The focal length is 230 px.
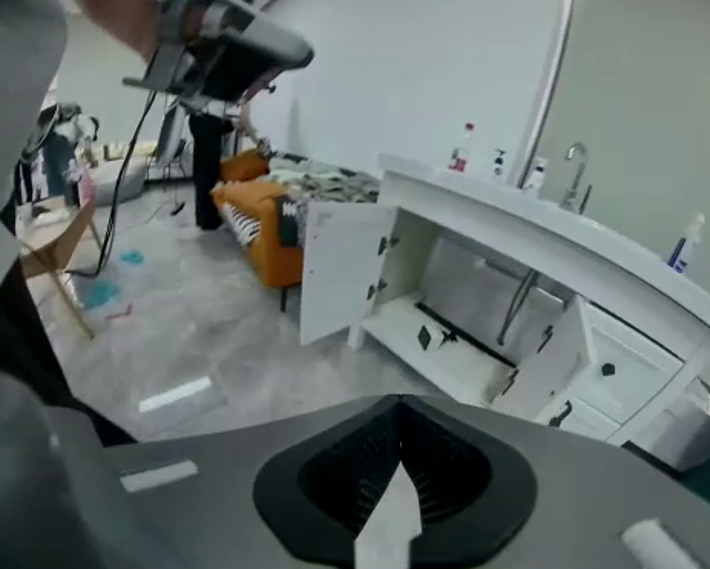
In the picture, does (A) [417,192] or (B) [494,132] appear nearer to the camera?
(A) [417,192]

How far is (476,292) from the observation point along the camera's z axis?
1.00 metres

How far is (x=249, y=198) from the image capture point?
3.651ft

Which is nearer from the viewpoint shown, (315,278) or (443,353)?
(315,278)

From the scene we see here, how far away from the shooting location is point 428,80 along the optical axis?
906 mm

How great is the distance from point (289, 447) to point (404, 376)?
3.017ft

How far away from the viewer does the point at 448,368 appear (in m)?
0.73

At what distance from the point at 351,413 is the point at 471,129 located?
974mm

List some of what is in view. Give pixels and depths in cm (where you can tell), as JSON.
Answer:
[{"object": "blue spray bottle", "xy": [686, 246]}, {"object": "dark bottle", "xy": [428, 336], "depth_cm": 78.7}]

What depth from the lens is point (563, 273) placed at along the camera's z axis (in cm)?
36.9

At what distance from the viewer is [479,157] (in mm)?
832

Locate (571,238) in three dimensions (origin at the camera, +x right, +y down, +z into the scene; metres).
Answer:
(0.410, -0.089, 0.320)

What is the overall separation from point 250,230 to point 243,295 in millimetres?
349

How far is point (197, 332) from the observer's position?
97.5 cm

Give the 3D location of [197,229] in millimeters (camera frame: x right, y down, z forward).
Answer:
(-1348, -447, 1815)

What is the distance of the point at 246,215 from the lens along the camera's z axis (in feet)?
3.81

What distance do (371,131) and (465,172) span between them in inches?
27.62
